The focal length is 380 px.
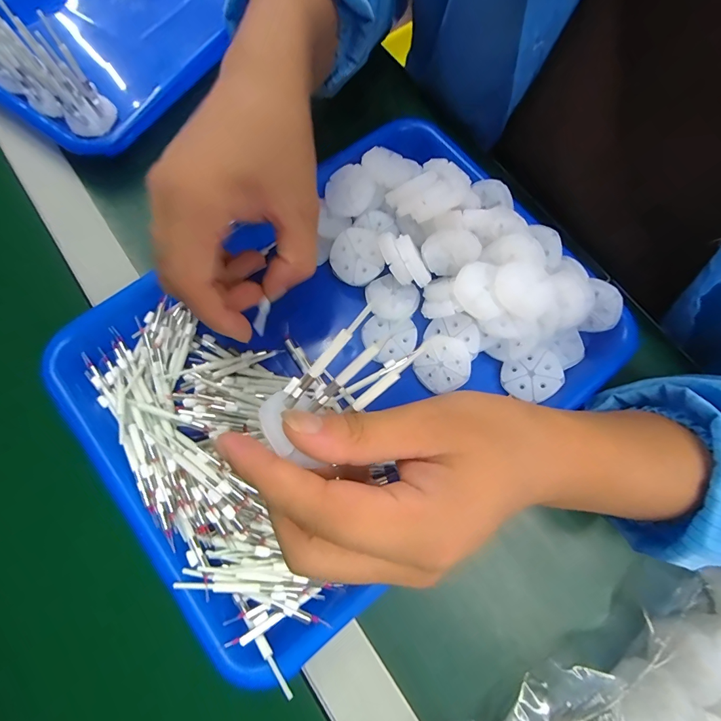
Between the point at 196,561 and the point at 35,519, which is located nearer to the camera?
the point at 196,561

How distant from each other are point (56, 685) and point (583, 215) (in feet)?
2.98

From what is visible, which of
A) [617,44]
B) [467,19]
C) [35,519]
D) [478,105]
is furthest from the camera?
[35,519]

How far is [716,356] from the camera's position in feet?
0.83

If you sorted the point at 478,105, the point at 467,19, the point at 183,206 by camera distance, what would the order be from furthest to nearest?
1. the point at 478,105
2. the point at 467,19
3. the point at 183,206

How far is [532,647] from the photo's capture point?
8.98 inches

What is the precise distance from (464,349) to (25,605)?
31.31 inches

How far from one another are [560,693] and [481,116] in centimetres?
39.3

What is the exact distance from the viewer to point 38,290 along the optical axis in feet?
1.85

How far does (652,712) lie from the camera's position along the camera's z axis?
0.19m

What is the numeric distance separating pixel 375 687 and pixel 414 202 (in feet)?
1.02

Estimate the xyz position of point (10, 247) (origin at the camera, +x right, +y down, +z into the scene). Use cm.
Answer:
(-47.0, -15.2, 50.4)

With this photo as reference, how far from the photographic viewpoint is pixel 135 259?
28.8 centimetres

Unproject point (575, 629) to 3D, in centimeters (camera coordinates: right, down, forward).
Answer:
(13.1, 16.4, 22.9)

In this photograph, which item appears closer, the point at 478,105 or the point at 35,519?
the point at 478,105

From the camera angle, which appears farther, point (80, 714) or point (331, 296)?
point (80, 714)

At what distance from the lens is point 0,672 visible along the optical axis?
0.55 meters

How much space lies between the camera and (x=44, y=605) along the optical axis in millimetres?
605

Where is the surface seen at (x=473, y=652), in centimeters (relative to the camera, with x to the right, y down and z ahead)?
(7.2, 18.6, 23.9)

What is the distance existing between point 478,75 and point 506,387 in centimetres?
22.9

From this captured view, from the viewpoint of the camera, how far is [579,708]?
20.2 centimetres

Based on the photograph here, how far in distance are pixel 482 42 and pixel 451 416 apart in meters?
0.26

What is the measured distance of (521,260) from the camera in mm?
242
